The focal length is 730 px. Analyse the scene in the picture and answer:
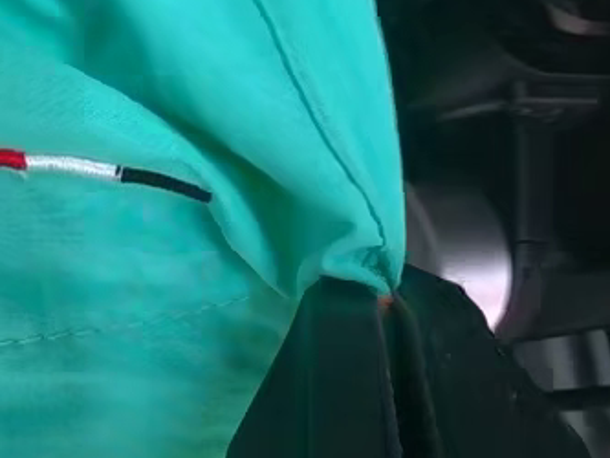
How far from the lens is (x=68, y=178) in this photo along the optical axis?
0.098 meters

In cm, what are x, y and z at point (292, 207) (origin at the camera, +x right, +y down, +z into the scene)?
(-0.2, -0.3, 9.2)

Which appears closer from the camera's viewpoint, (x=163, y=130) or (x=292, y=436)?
(x=292, y=436)

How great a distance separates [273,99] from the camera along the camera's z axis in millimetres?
86

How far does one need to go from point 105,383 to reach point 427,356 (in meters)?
0.054

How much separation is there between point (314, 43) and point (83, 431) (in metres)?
0.067

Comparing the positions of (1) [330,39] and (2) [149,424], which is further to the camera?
(2) [149,424]

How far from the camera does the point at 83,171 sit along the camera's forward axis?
9.7cm

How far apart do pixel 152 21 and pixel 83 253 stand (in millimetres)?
34

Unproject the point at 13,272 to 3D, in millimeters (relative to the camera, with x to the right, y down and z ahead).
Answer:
(-41, 6, 102)

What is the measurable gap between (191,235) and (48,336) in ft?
0.082

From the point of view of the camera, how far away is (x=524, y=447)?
64 millimetres

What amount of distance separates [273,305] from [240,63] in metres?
0.036

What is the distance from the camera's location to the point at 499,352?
3.00 inches

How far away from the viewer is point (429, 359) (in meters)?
0.072

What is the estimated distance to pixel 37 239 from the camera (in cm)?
10.1

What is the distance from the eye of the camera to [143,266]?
0.103 meters

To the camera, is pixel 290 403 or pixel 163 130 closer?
pixel 290 403

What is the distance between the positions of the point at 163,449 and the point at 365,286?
1.82 inches

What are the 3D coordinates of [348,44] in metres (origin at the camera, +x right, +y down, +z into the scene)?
(0.005, -0.021, 0.082)

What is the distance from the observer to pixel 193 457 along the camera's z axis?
109 mm
